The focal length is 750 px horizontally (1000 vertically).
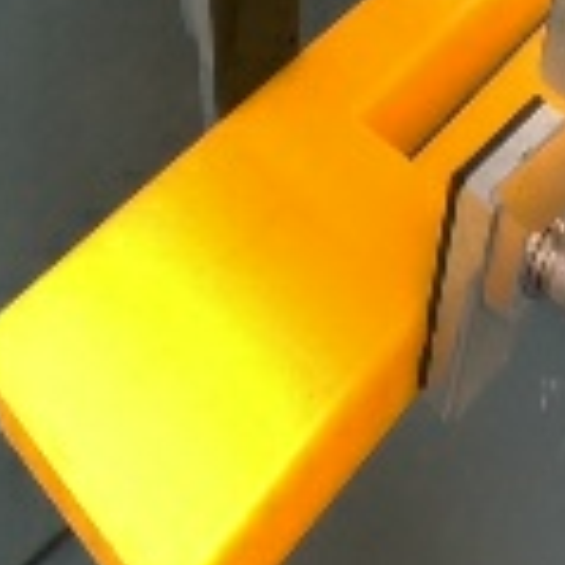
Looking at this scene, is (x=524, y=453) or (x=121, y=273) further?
(x=524, y=453)

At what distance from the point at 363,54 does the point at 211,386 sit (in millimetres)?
75

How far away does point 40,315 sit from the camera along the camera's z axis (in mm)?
131

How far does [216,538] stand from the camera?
0.110m

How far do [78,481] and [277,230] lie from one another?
0.169 ft

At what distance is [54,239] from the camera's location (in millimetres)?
319

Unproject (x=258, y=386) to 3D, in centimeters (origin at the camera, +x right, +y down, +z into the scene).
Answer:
(-0.4, 1.3, 12.4)

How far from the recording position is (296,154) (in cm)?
15.3

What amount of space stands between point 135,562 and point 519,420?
10.86 inches

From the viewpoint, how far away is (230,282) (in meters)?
0.135

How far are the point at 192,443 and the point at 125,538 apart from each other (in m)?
0.016

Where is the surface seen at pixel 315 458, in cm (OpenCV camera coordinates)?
(0.6, 2.2, 12.2)

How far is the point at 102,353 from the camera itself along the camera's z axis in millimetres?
127

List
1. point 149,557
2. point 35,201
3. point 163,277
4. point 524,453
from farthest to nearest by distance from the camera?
point 524,453 → point 35,201 → point 163,277 → point 149,557

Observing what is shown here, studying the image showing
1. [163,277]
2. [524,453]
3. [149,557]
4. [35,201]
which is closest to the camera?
[149,557]

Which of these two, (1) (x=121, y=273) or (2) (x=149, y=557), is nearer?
(2) (x=149, y=557)

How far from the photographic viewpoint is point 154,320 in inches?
5.13

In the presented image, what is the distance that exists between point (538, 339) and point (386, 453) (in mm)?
94

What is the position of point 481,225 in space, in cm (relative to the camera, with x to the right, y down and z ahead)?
(3.0, -0.6, 11.3)

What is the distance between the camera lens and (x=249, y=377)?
125 millimetres

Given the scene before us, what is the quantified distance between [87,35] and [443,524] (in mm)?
221

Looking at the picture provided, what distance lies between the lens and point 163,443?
0.387 feet

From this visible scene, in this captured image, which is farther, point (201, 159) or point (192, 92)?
point (192, 92)
